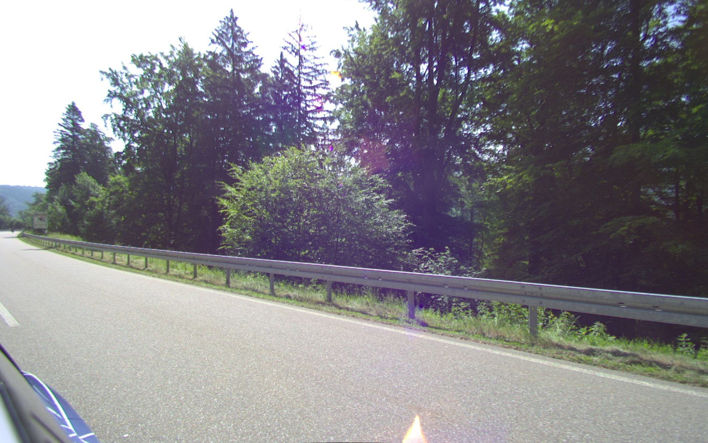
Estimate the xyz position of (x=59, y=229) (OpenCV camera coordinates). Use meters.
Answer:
(-45.36, 1.42, 57.71)

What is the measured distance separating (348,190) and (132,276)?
28.3ft

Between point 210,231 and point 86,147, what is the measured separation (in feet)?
182

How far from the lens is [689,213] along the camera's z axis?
1175 centimetres

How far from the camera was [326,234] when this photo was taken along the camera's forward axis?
54.1ft

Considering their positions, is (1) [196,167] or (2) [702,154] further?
(1) [196,167]

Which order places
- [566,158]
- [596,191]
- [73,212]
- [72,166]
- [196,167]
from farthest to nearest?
[72,166] → [73,212] → [196,167] → [566,158] → [596,191]

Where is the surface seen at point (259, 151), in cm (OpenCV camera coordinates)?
(-1052, -788, 4357)

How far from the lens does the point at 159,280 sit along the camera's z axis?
1134 cm

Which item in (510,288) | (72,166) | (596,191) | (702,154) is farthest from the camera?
(72,166)

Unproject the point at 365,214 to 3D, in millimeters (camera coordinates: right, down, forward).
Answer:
(766, -264, 16552)

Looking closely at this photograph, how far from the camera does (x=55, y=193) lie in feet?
255

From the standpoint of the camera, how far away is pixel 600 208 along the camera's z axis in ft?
40.7

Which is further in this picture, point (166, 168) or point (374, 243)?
point (166, 168)

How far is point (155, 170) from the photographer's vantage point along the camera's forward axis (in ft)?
139

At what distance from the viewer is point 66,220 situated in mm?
57661

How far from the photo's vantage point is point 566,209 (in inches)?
582

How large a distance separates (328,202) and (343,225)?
2.15m

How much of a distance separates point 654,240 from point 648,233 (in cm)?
180

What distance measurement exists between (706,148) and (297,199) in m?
14.7

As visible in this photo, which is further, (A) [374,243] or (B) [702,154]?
(A) [374,243]

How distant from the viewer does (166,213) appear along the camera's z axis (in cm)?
4276

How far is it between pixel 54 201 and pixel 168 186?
44.7 m
